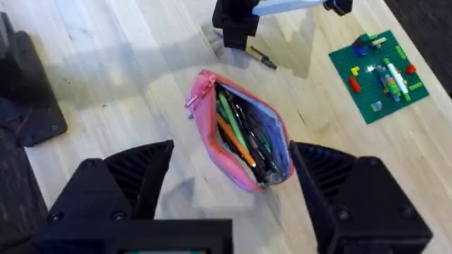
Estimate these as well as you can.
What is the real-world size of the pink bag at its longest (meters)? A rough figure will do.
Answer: 0.21 m
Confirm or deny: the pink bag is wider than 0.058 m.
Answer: yes
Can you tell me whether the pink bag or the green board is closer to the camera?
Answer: the pink bag
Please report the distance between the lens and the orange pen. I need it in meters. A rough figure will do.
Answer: 0.42 m
